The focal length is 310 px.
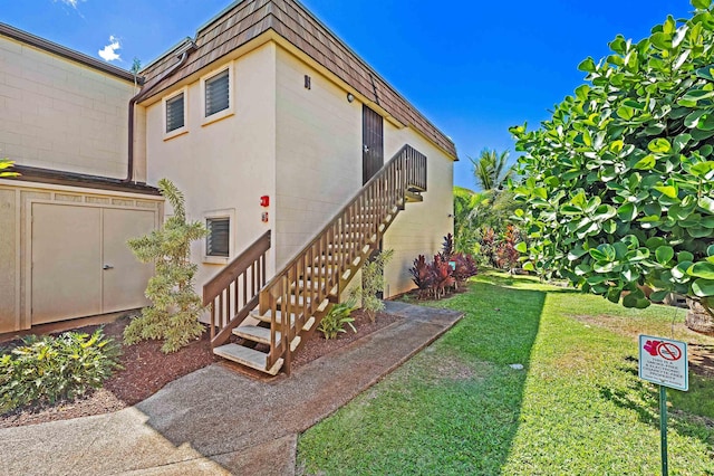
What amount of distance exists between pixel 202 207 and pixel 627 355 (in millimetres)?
7560

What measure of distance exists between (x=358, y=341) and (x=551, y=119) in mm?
3999

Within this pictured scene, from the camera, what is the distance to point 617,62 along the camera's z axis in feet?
8.14

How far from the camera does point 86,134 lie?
22.9 feet

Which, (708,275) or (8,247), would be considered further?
(8,247)

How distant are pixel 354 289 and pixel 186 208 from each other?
3860 mm

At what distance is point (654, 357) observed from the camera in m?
2.35

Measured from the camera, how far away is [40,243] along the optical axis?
560cm

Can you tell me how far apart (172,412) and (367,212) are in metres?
3.93

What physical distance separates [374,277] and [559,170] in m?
3.60

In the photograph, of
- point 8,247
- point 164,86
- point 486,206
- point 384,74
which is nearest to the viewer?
point 8,247

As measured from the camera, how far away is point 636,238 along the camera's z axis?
221 cm

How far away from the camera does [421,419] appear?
9.83ft

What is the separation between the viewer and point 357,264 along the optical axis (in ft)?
17.1

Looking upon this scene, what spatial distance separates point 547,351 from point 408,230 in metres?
5.05

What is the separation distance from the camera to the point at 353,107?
268 inches

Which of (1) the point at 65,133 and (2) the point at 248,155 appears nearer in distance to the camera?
(2) the point at 248,155

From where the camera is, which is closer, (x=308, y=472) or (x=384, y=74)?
(x=308, y=472)

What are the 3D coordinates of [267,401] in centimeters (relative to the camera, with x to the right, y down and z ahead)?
(-94, 172, 328)

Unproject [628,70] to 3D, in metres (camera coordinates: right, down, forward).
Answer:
(2.14, -1.31, 2.45)

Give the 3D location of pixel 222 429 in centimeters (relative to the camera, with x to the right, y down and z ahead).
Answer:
(-122, 173, 282)

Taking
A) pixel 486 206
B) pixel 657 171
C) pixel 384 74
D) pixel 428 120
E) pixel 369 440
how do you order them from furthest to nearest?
1. pixel 486 206
2. pixel 428 120
3. pixel 384 74
4. pixel 369 440
5. pixel 657 171

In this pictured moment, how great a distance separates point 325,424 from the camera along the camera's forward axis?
2916 millimetres
